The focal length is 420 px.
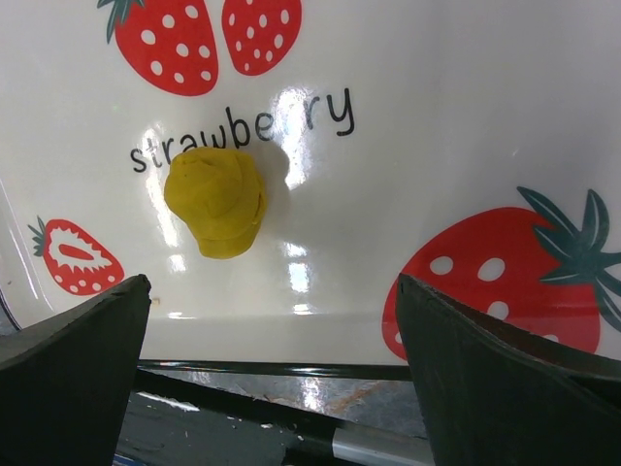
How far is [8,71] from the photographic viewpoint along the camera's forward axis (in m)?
0.200

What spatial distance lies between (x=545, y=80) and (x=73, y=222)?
0.220 metres

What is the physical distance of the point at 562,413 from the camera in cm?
6.6

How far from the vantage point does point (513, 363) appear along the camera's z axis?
0.257 ft

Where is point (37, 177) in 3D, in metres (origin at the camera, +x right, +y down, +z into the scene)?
(-0.149, -0.030, 0.216)

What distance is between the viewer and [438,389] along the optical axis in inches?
4.45

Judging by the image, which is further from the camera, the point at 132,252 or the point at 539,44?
the point at 132,252

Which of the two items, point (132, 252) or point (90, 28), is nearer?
point (90, 28)

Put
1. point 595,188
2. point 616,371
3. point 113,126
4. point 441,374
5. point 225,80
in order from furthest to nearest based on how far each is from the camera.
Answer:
1. point 113,126
2. point 225,80
3. point 595,188
4. point 441,374
5. point 616,371

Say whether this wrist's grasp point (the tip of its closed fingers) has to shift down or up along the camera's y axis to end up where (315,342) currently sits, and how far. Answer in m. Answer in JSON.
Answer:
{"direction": "down", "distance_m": 0.032}

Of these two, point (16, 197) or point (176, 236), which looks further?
point (16, 197)

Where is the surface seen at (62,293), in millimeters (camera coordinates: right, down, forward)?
(-148, 36, 238)

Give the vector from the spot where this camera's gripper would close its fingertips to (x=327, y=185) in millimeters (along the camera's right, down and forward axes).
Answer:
(21, -36, 17)

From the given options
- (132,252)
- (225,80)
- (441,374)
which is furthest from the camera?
(132,252)

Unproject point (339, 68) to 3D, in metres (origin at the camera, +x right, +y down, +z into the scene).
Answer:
(0.010, -0.058, 0.150)

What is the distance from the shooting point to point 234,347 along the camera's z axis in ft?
0.666

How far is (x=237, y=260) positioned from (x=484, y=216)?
0.336 feet

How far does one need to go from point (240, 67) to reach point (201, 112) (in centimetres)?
2.5

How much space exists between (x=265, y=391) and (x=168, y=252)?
0.086 m

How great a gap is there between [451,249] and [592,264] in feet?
0.142

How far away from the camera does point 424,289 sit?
0.414ft

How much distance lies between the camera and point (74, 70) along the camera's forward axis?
18.6 cm

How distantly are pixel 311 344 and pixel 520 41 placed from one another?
13.9 cm

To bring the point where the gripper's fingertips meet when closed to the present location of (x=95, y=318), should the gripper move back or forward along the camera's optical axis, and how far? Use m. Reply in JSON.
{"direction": "back", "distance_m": 0.049}

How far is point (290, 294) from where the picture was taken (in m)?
0.186

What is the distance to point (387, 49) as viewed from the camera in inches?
5.66

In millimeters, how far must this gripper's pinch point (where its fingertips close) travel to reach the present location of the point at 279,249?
33
